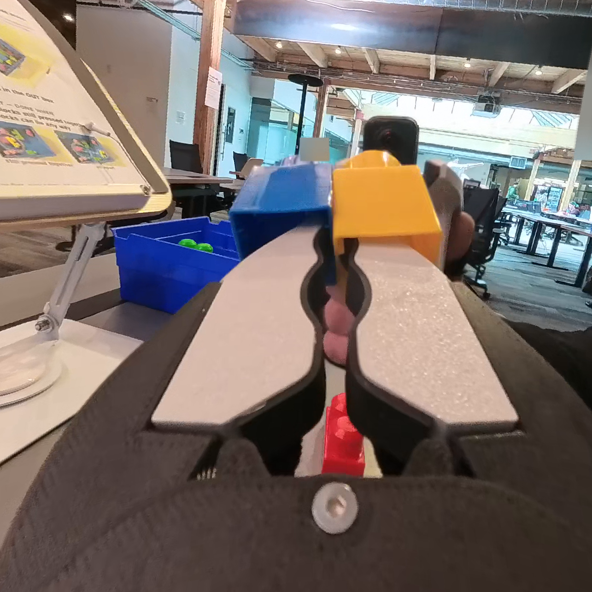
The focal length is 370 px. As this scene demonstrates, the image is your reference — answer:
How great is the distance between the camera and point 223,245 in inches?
27.35

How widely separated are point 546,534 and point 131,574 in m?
0.050

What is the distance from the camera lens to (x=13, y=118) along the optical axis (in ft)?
1.039

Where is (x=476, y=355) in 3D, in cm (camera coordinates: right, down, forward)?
(3.7, 1.1, 7.4)

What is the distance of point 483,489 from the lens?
0.052 metres

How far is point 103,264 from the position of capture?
0.691 metres

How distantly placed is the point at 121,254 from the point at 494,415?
53.7 centimetres

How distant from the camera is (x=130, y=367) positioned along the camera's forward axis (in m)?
0.079

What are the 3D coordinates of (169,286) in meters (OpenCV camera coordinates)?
(-0.162, -0.019, 0.513)

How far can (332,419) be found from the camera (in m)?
0.313

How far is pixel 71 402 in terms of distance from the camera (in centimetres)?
34.9

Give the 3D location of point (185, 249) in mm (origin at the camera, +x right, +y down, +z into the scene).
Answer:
(-133, -64, 475)

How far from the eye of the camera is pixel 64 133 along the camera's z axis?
1.158 ft

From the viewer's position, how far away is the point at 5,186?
0.262 m
